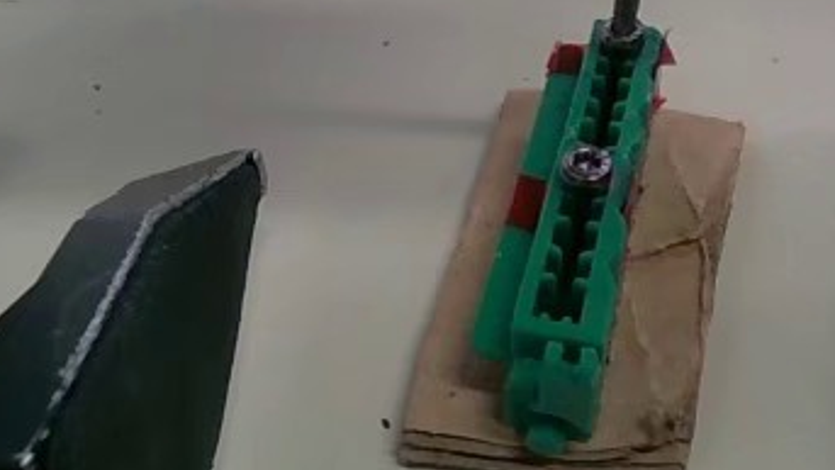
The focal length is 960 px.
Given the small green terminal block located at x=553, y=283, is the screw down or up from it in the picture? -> up
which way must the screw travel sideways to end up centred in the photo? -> left
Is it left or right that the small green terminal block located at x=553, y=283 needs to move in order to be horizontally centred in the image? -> left
